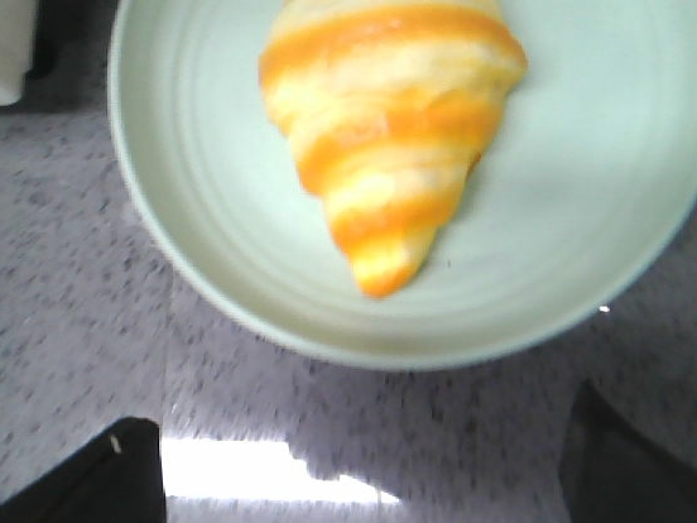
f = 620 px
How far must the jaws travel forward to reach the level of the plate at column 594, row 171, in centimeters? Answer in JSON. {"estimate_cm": 11.2}
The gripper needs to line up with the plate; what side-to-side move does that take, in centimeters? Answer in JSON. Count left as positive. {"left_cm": -7.9}
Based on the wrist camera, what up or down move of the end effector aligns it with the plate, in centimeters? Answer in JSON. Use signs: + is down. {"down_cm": -3.4}
